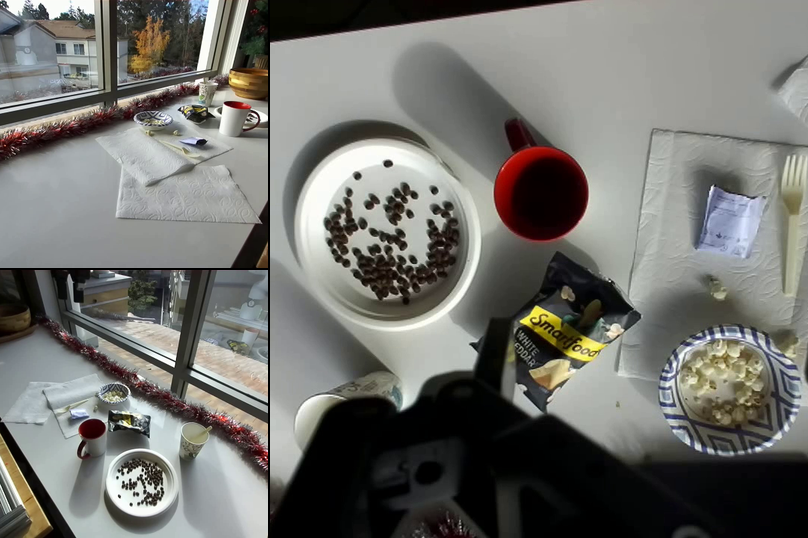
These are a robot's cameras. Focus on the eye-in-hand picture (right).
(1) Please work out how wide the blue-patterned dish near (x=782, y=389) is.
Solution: About 14.5 centimeters, judging by the image.
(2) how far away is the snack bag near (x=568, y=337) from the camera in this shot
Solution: Close to 58.0 centimeters.
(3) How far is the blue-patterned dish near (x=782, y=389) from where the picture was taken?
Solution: Estimated at 58.7 centimeters.
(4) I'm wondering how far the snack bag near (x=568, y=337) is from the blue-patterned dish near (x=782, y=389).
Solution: 23.7 centimeters or so.
